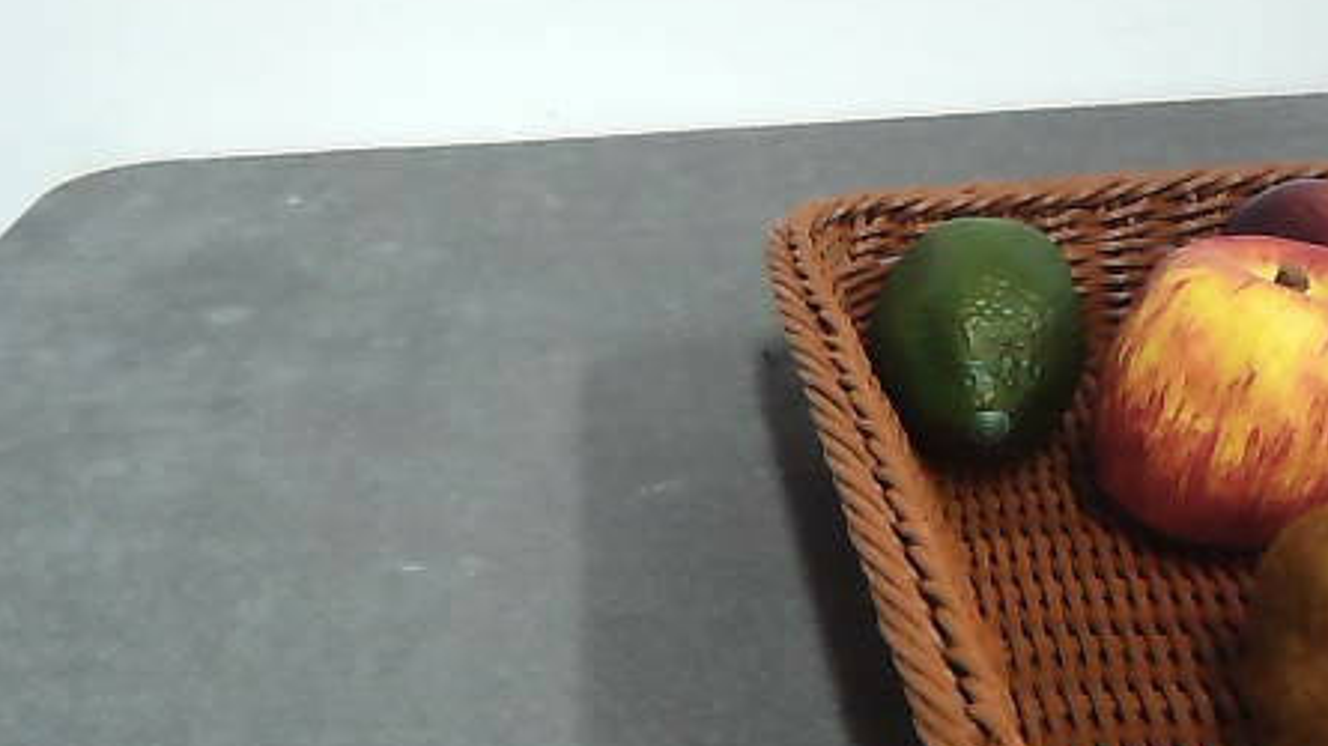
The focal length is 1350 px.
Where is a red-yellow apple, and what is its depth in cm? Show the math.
Pixel: (1269, 359)
Endpoints: (1233, 544), (1293, 242)
Span in the image = √((1293 − 1233)² + (544 − 242)²) = 308 px
Real span ≈ 7.3 cm
Distance from the camera = focal length × real span / span in the image = 1350 × 7.3 / 308 = 32.0 cm
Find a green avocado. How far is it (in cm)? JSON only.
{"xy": [980, 311], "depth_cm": 35.3}
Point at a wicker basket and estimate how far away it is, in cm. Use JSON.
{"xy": [1057, 640], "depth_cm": 31.3}
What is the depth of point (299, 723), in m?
0.32
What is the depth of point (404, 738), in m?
0.32
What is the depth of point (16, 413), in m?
0.47
